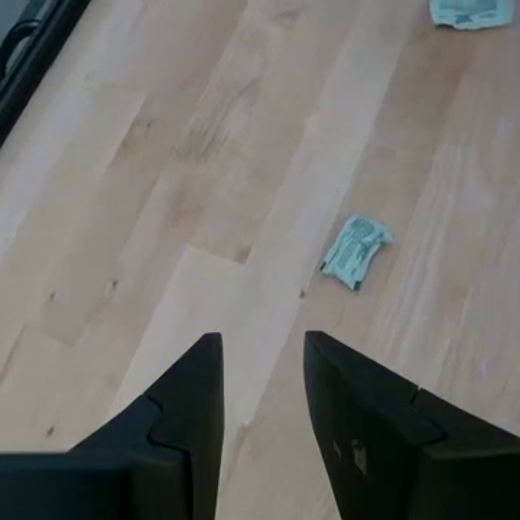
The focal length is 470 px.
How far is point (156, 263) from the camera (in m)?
0.346
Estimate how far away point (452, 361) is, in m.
0.280
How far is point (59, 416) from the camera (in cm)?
32.5
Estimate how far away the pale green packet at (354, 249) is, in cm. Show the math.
Real size ~ 2.5 cm
Edge pixels: (337, 239), (370, 259)
Size in the image = sqrt((370 - 337)**2 + (259 - 239)**2) = 39 px
Distance = focal length * real size / size in the image = 470 * 2.5 / 39 = 30.1 cm
